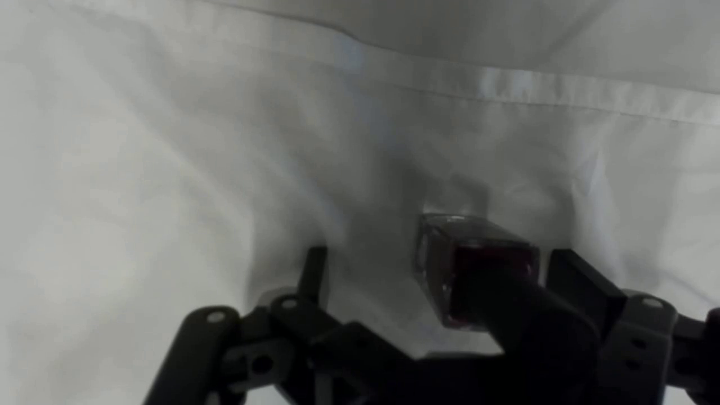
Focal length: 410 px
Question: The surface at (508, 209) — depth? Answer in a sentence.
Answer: The surface at (508, 209) is at a depth of 15.8 centimeters.

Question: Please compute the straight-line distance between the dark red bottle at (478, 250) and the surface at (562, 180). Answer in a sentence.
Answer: The dark red bottle at (478, 250) and the surface at (562, 180) sit about 6.0 centimeters from each other.

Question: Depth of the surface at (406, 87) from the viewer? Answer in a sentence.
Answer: In this image, the depth of the surface at (406, 87) is roughly 14.8 centimeters.

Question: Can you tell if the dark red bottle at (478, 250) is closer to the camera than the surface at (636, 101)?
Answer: yes

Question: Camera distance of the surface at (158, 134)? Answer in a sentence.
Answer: The camera's distance to the surface at (158, 134) comes out to 14.8 centimeters.

